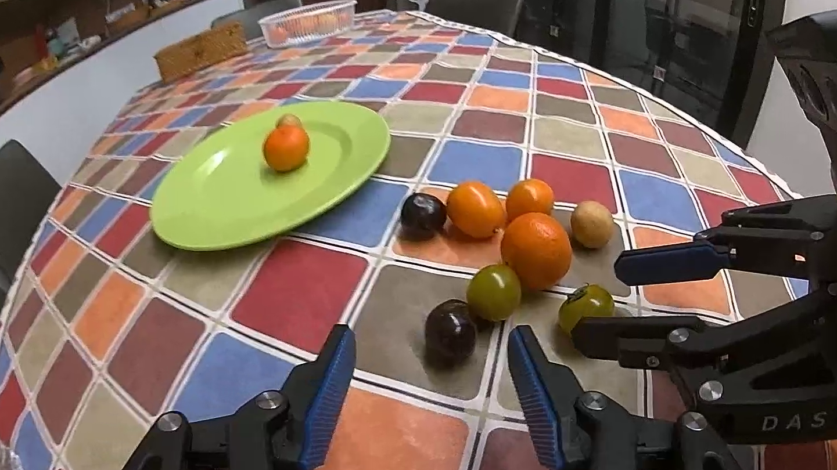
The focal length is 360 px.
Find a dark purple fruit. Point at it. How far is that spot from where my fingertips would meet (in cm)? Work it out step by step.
Where the fingertips would meet: at (430, 334), depth ≈ 13.1 cm
Dark purple fruit: at (423, 215), depth ≈ 20.9 cm
Forward = object depth - fingertip depth = 20.9 - 13.1 = 7.8 cm
Right of the fingertips ≈ -0.4 cm
Down from the fingertips ≈ -5.0 cm
Straight-line distance = sqrt(forward^2 + right^2 + down^2) = sqrt(7.8^2 + (-0.4)^2 + (-5.0)^2) = 9.3 cm
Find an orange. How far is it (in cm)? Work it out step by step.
Pixel: (536, 243)
Edge pixels: (514, 220), (560, 279)
Apparent span = sqrt((560 - 514)^2 + (279 - 220)^2) = 75 px
Physical span ≈ 3.8 cm
Distance from the camera = focal length * physical span / apparent span = 360 * 3.8 / 75 = 18.2 cm
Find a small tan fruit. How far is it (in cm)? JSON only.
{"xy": [591, 220], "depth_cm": 19.5}
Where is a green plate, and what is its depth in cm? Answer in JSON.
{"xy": [220, 196], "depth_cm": 26.1}
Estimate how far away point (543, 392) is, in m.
0.084
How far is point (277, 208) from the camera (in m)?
0.243
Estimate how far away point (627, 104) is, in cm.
38.4
